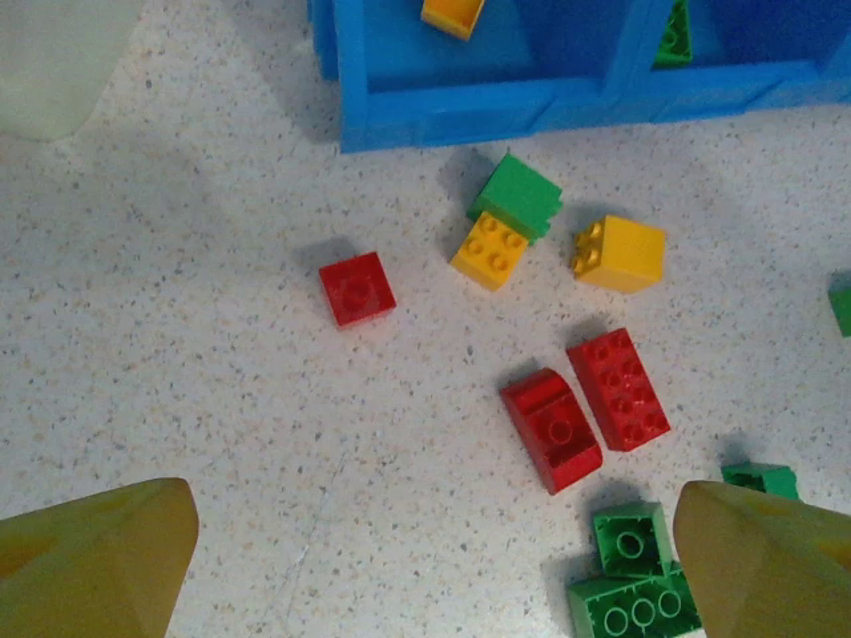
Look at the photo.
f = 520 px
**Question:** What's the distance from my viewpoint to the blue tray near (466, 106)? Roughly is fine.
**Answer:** approximately 0.26 m

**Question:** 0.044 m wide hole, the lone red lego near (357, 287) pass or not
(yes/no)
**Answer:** yes

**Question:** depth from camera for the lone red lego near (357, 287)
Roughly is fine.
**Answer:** approximately 0.26 m

